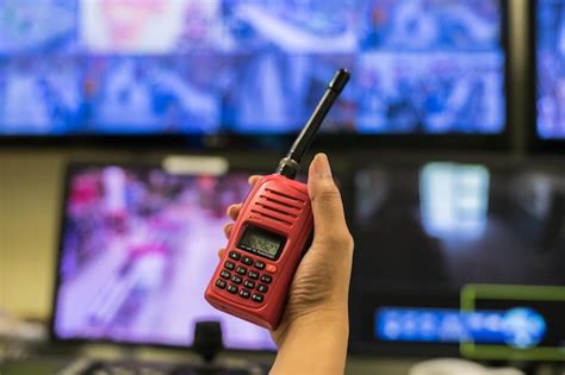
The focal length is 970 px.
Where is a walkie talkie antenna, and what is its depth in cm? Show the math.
Pixel: (312, 126)
Edge pixels: (284, 175), (345, 69)
Span in pixels = √((345 - 284)² + (175 - 69)²) = 122 px
Physical span ≈ 10.0 cm
Distance = focal length × physical span / span in pixels = 970 × 10.0 / 122 = 79.5 cm
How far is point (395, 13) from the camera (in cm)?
109.7
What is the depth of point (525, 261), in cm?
103.4
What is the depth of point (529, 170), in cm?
105.1
